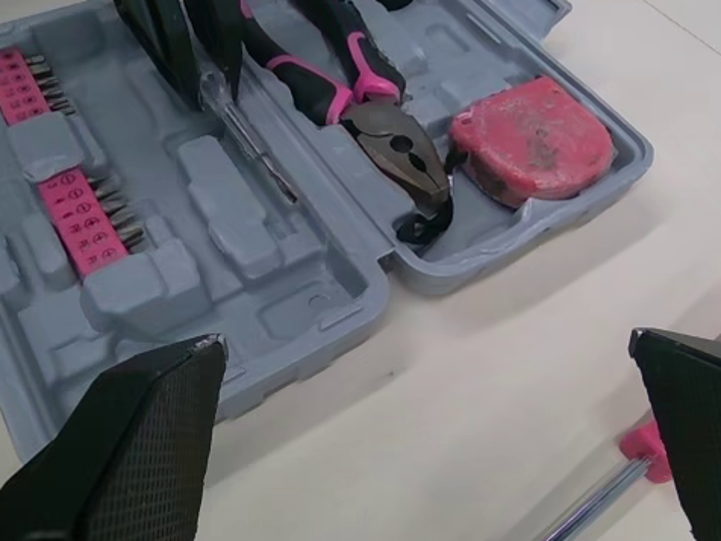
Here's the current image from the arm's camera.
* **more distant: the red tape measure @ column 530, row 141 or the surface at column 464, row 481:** The red tape measure @ column 530, row 141
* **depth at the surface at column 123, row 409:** 69 millimeters
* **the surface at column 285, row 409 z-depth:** 189 millimeters
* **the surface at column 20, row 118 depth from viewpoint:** 236 millimeters
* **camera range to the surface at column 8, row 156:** 232 millimeters
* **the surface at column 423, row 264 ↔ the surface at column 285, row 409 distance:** 68 millimeters
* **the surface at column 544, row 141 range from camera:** 237 millimeters
